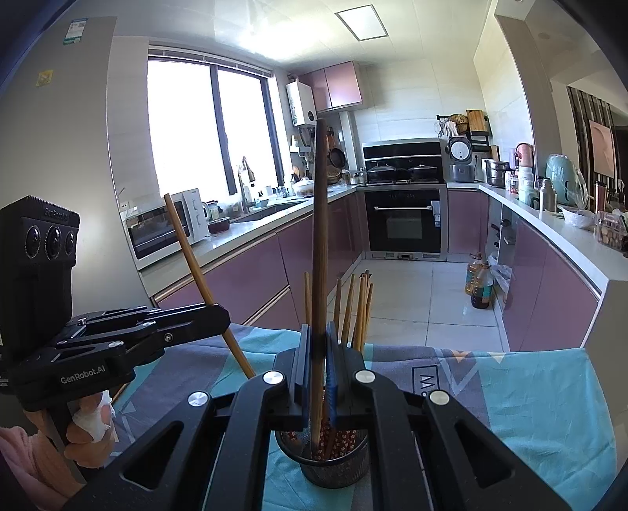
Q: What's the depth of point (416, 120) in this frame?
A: 208 centimeters, roughly.
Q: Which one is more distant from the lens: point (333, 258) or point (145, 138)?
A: The farther one is point (333, 258).
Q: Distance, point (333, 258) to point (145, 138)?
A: Roughly 158 centimeters in a straight line.
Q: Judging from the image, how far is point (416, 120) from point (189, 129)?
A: Around 221 centimeters.
